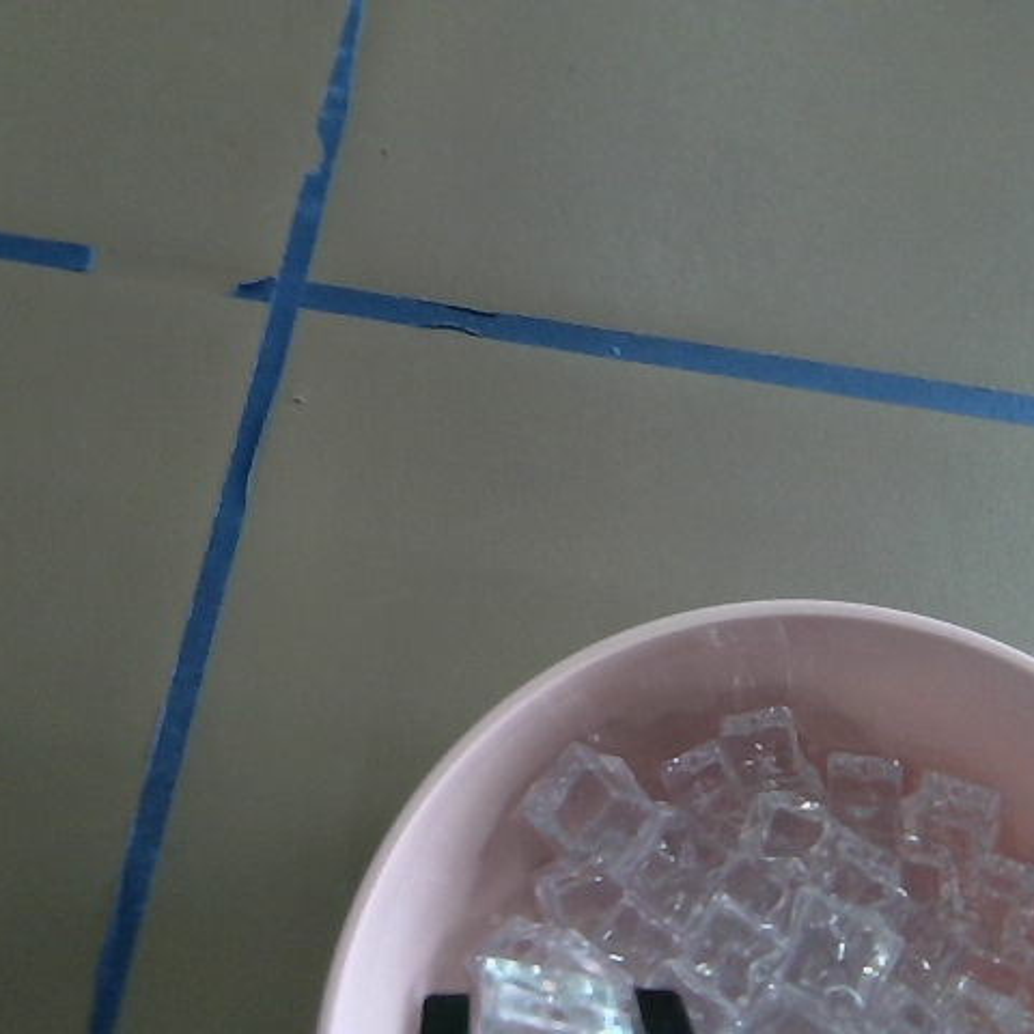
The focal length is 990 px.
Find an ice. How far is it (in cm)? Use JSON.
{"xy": [864, 780], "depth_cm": 24.8}
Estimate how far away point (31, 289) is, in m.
0.318
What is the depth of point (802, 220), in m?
0.319
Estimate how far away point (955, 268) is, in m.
0.314
